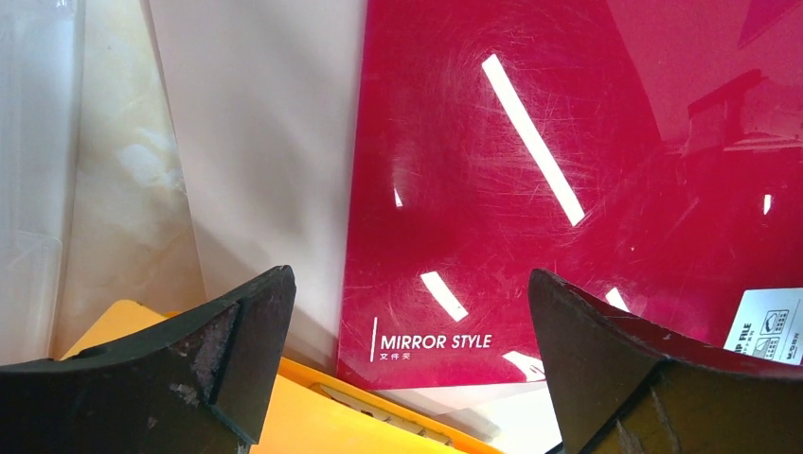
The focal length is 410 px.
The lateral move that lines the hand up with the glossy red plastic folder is 7 cm to the right.
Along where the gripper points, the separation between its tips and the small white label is 3 cm.
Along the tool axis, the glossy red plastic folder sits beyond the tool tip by 7 cm.
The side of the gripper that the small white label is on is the right.
